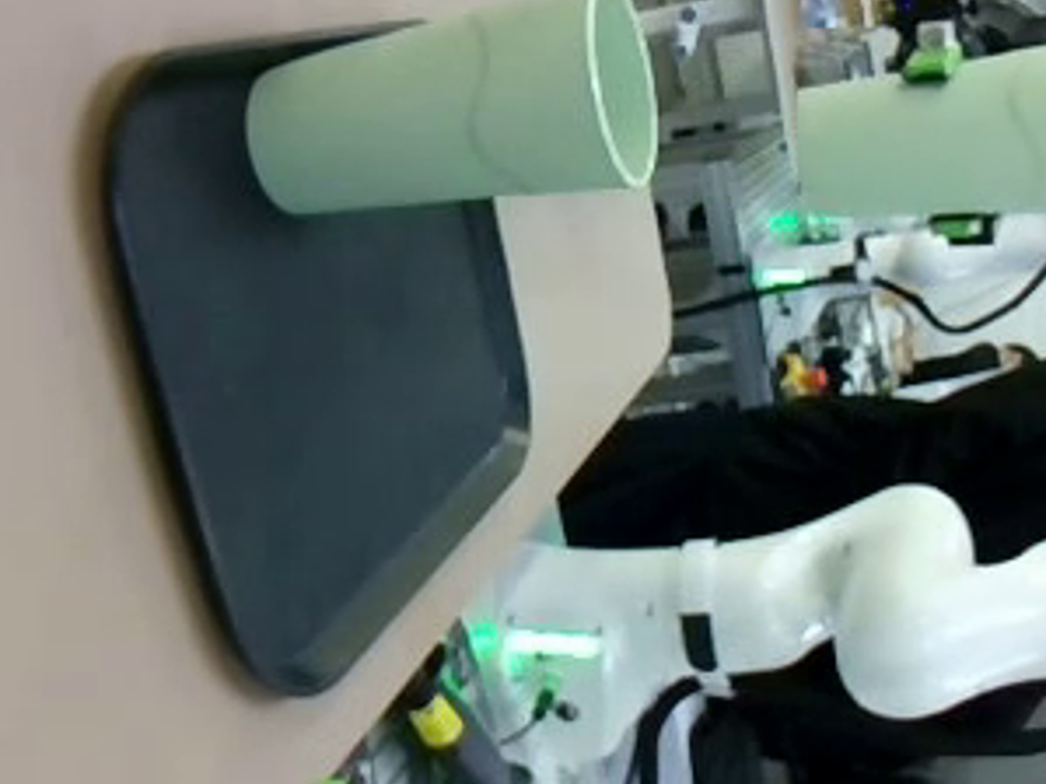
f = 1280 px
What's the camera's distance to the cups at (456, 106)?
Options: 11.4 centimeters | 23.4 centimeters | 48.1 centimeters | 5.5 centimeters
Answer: 48.1 centimeters
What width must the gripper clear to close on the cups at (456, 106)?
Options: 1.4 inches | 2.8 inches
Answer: 2.8 inches
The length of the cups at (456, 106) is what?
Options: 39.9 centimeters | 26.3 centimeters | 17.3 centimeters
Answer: 17.3 centimeters
